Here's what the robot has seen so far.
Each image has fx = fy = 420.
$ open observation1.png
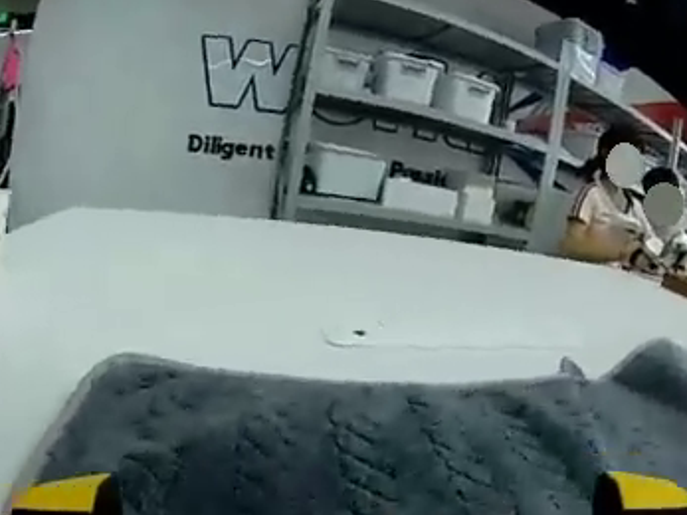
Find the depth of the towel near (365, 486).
about 0.5 feet
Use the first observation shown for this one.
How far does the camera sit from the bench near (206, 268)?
about 1.6 feet
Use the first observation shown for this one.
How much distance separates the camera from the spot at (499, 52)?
about 7.5 feet
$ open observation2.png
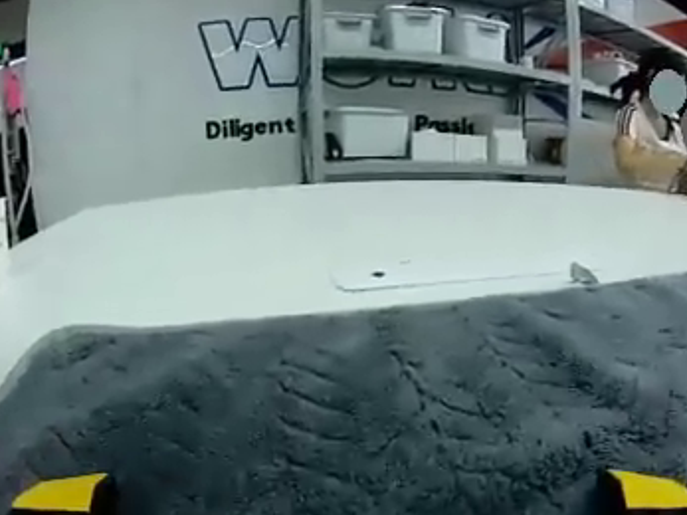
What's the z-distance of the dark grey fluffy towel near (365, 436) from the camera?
about 0.4 feet
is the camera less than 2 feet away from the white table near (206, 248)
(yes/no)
yes
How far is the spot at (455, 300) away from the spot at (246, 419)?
about 0.5 feet
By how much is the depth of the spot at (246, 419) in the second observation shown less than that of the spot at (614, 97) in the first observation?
7.5 feet
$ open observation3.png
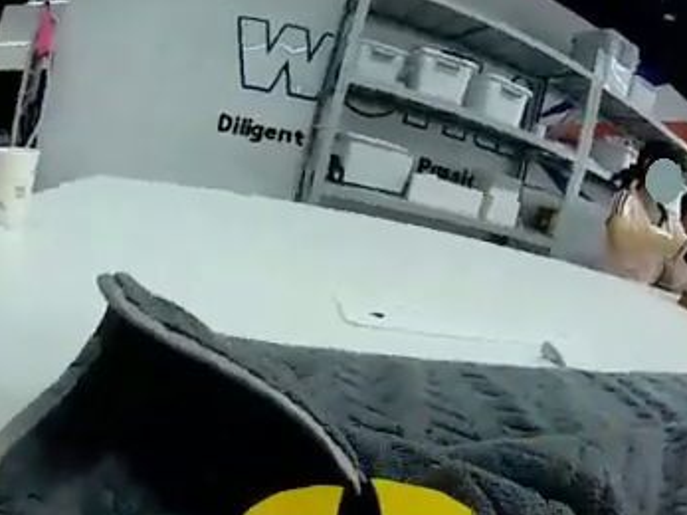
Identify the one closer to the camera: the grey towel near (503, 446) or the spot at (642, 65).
the grey towel near (503, 446)
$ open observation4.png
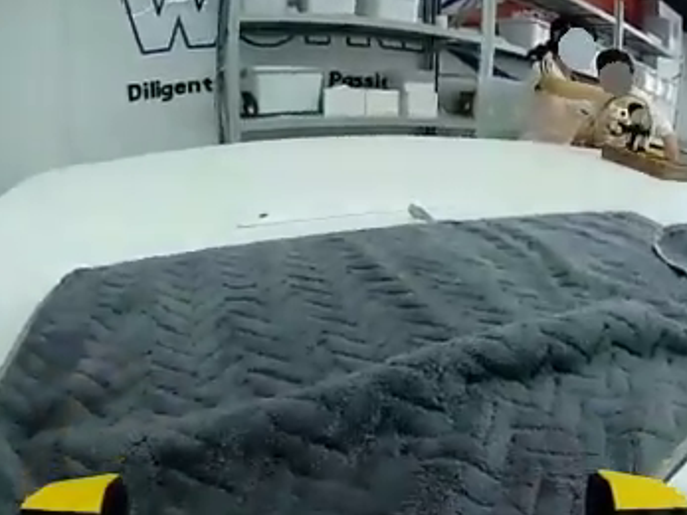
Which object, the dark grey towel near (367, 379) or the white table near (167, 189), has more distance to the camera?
the white table
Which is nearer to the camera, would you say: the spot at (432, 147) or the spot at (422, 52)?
the spot at (432, 147)
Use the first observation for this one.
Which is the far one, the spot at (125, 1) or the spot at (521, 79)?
the spot at (521, 79)
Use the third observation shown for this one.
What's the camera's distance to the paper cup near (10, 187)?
about 1.2 feet
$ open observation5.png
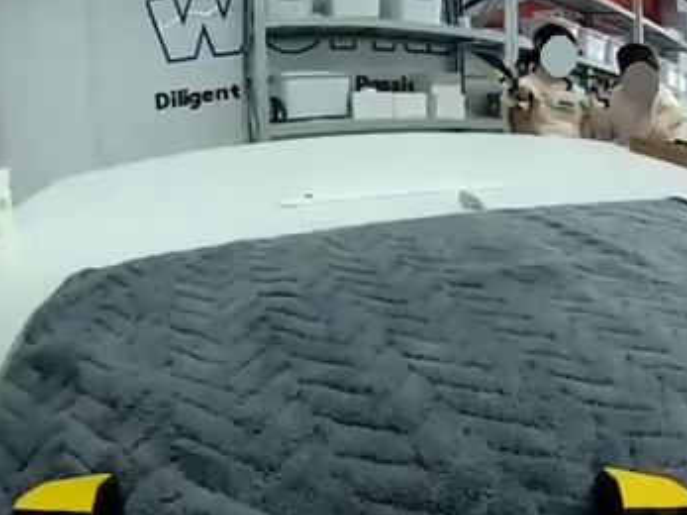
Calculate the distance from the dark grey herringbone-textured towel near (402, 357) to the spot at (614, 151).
about 3.9 feet
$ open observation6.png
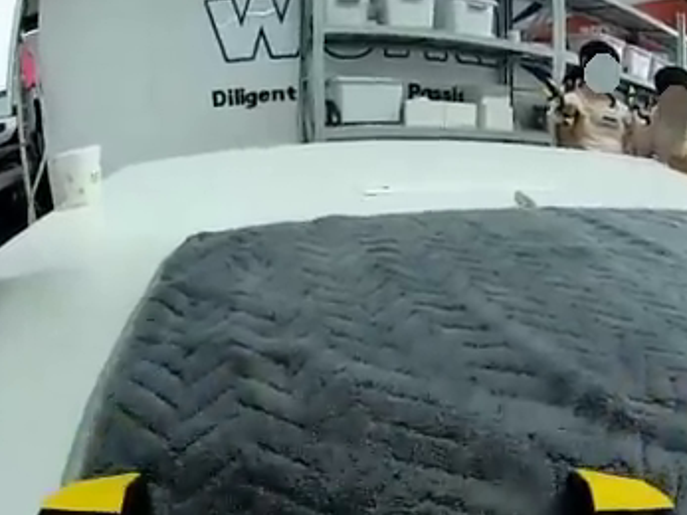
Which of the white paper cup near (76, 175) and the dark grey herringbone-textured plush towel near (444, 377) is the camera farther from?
the white paper cup
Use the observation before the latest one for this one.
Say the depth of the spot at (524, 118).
about 5.2 feet
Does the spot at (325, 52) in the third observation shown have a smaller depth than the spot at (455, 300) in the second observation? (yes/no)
no
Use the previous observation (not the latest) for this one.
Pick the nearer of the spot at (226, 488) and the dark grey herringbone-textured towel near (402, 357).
the spot at (226, 488)
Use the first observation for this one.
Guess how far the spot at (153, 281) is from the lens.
about 1.3 feet
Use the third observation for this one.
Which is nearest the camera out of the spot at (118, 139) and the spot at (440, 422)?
the spot at (440, 422)
